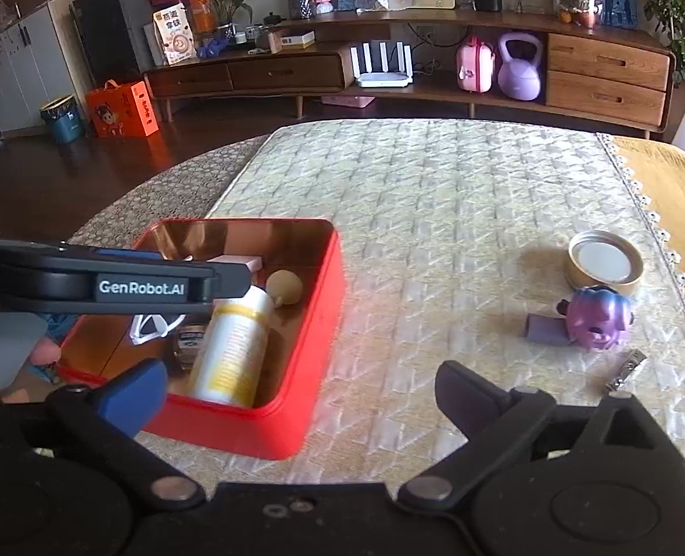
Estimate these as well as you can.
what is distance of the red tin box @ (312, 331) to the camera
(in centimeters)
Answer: 27.8 centimeters.
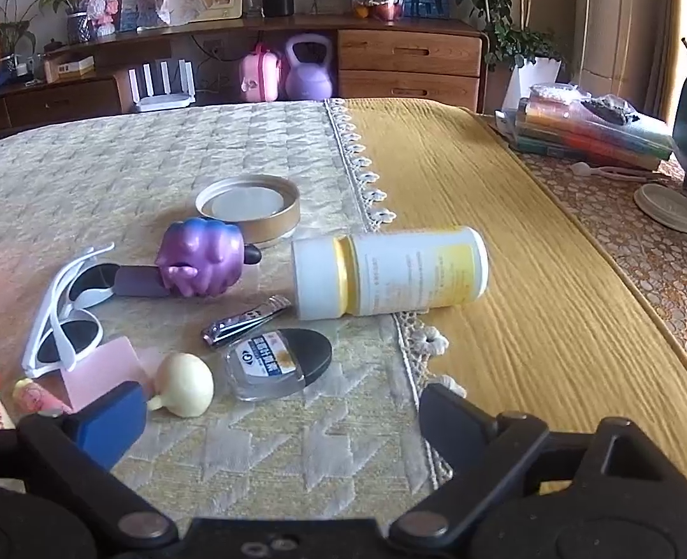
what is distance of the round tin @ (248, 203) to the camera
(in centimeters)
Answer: 33.6 centimeters.
